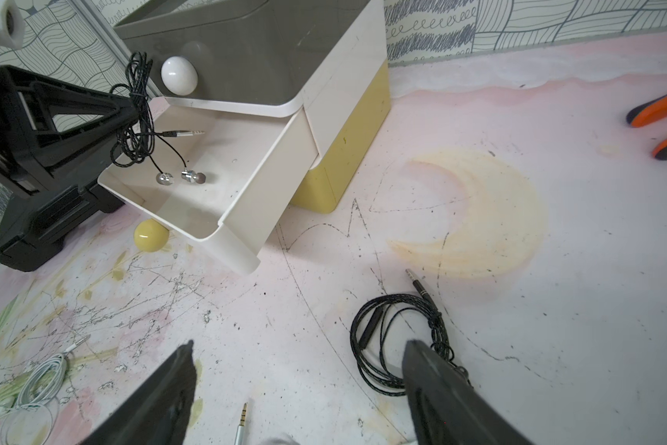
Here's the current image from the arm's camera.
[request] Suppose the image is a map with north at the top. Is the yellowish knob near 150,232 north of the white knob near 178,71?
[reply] no
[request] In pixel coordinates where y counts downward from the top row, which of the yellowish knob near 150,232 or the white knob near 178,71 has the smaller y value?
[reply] the white knob
